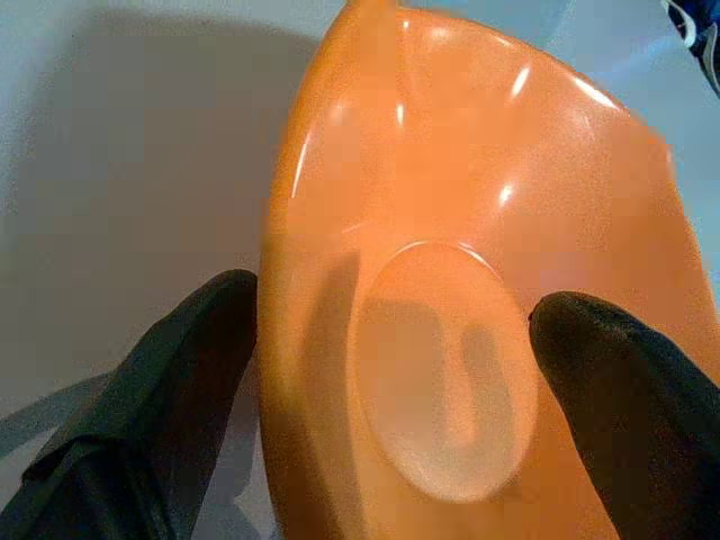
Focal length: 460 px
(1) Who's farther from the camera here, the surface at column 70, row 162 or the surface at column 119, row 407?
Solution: the surface at column 70, row 162
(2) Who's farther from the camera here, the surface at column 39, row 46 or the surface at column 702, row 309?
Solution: the surface at column 702, row 309
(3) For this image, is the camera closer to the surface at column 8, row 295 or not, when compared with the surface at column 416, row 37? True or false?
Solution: true
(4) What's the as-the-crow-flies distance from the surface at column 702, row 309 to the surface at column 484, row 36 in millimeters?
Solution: 125 millimeters
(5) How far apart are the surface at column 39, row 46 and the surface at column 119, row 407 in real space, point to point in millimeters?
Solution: 99 millimeters
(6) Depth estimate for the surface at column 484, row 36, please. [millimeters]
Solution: 130 millimeters
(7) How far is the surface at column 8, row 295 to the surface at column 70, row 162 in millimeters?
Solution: 33 millimeters
